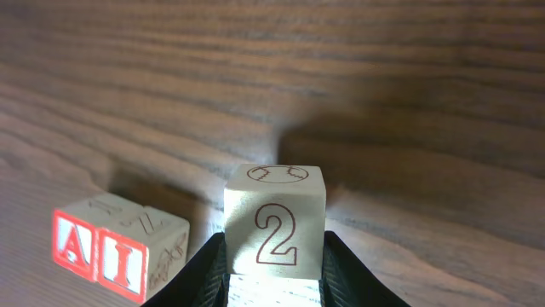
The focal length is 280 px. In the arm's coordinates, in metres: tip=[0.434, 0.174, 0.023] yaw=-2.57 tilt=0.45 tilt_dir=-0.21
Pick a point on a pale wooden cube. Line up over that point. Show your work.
Pale wooden cube: pixel (78, 218)
Where the gripper would land: (269, 253)
Offset right in the picture: about -0.099 m
Offset up in the picture: about -0.003 m
Picture right, in the arm's axes = (cos(yaw), sin(yaw)) = (cos(-2.57), sin(-2.57)) = (-0.841, -0.541)
Picture up, in the arm's axes = (-sin(yaw), cos(yaw)) = (0.541, -0.841)
Move = offset right * picture right + offset up * picture up = -0.099 * (-0.841, -0.541) + (-0.003) * (0.541, -0.841) = (0.082, 0.056) m
Target = tip + move = (0.434, 0.174) + (0.082, 0.056) = (0.516, 0.230) m
Length of the move = sqrt(0.082^2 + 0.056^2) = 0.099 m
Already lined up (within 0.02 m)? 0.099 >= 0.02, so no
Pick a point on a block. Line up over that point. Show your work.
Block: pixel (275, 193)
Where the gripper would land: (269, 253)
Offset right in the picture: about 0.004 m
Offset up in the picture: about 0.023 m
Picture right, in the arm's axes = (cos(yaw), sin(yaw)) = (cos(-2.57), sin(-2.57)) = (-0.841, -0.541)
Picture up, in the arm's axes = (-sin(yaw), cos(yaw)) = (0.541, -0.841)
Move = offset right * picture right + offset up * picture up = 0.004 * (-0.841, -0.541) + 0.023 * (0.541, -0.841) = (0.009, -0.022) m
Target = tip + move = (0.434, 0.174) + (0.009, -0.022) = (0.443, 0.152) m
Length of the move = sqrt(0.009^2 + (-0.022)^2) = 0.024 m
Already lined up (within 0.02 m)? 0.024 >= 0.02, so no
